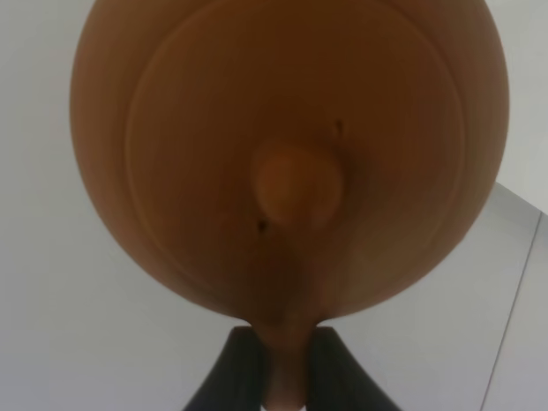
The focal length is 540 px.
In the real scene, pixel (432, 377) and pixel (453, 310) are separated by 45 mm, point to point.
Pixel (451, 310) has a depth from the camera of 333 mm.
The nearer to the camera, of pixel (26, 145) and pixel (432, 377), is pixel (26, 145).
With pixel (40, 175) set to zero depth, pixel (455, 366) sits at 60 mm.
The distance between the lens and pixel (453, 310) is 334 mm.
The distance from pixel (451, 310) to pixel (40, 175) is 249 mm.
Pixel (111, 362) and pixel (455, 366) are 210 mm apart.
